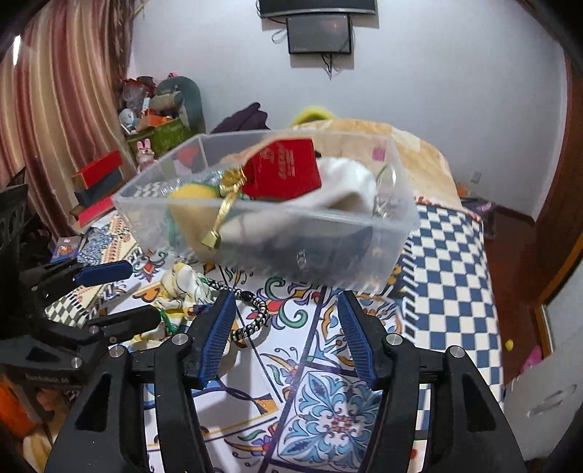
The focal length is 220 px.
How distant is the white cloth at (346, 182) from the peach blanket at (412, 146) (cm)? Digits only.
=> 71.8
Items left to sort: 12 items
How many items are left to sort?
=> There are 12 items left to sort.
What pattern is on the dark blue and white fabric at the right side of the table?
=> A checkered pattern
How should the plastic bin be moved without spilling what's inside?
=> Hold it securely by opposite sides and keep it level while lifting.
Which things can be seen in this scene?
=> There is a clear plastic bin holding fabric items, patterned cloth on the table, curtains, and black gripper parts.
